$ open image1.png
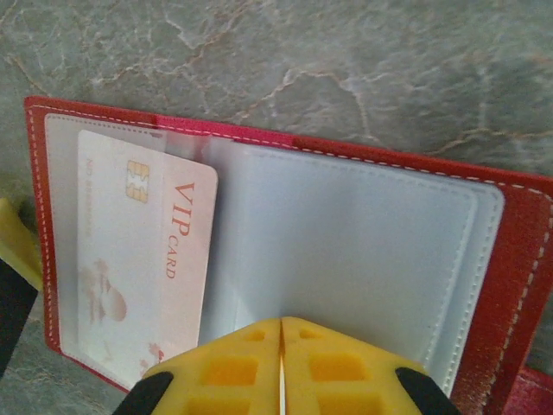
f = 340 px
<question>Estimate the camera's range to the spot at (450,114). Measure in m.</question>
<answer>0.070 m</answer>
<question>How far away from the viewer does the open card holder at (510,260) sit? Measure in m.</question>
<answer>0.068 m</answer>
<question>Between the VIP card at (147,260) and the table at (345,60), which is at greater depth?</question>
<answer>The VIP card</answer>
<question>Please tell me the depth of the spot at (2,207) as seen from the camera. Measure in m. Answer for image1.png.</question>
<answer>0.134 m</answer>
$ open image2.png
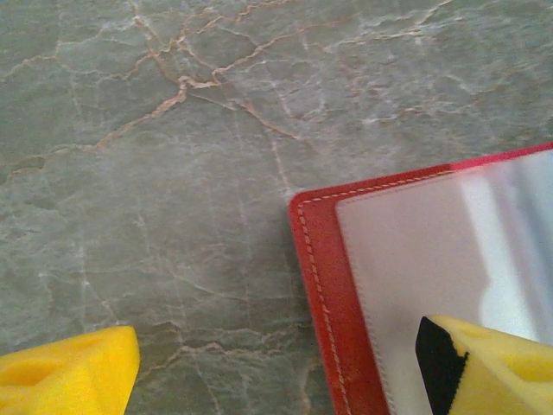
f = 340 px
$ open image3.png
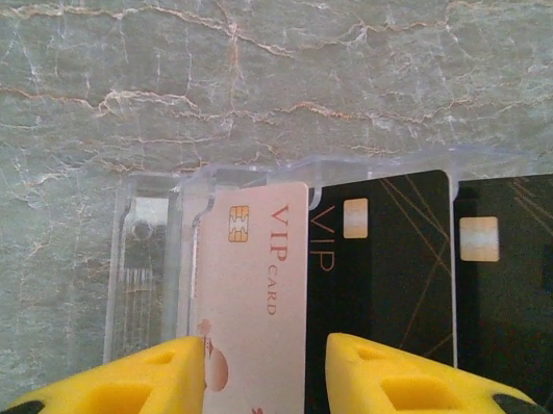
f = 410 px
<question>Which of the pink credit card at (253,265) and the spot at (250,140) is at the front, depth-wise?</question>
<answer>The pink credit card at (253,265)</answer>
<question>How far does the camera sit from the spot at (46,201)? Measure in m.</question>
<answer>0.153 m</answer>
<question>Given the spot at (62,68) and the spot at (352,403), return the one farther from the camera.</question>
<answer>The spot at (62,68)</answer>
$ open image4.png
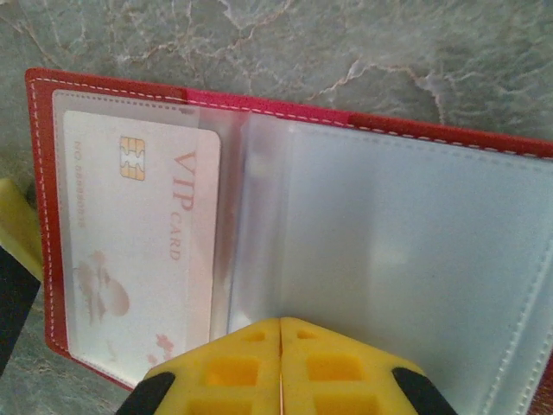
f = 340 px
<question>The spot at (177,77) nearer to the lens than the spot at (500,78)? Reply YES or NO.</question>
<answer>NO</answer>
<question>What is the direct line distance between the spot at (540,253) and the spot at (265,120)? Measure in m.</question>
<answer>0.064 m</answer>
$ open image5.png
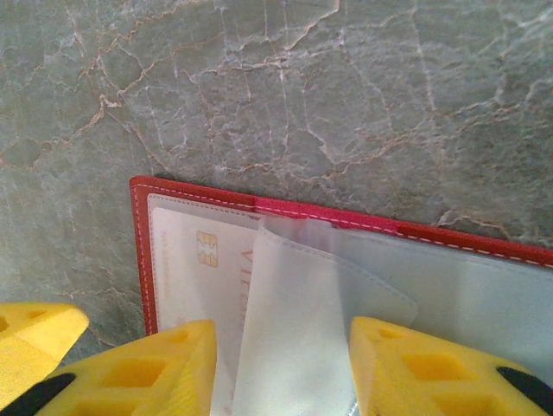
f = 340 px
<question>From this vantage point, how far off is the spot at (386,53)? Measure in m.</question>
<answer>0.078 m</answer>
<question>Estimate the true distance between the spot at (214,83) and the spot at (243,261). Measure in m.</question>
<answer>0.058 m</answer>
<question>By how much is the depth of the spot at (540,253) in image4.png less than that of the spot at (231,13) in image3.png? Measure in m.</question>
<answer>0.120 m</answer>
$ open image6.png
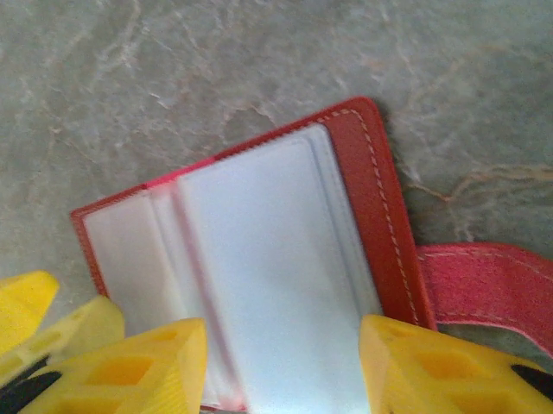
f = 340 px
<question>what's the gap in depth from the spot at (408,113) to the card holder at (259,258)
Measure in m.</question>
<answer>0.029 m</answer>
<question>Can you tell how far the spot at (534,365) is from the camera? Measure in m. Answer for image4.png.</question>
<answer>0.069 m</answer>
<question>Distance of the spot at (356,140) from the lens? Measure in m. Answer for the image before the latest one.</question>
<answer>0.087 m</answer>
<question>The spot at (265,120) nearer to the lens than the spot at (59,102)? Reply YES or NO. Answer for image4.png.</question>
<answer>YES</answer>
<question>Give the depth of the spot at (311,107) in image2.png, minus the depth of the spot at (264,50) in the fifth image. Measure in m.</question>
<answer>0.026 m</answer>
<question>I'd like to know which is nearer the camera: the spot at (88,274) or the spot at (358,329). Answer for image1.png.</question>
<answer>The spot at (358,329)</answer>
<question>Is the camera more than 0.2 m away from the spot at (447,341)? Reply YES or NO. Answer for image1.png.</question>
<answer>NO</answer>
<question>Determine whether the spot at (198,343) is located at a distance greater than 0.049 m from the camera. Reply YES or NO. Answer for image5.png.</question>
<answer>YES</answer>
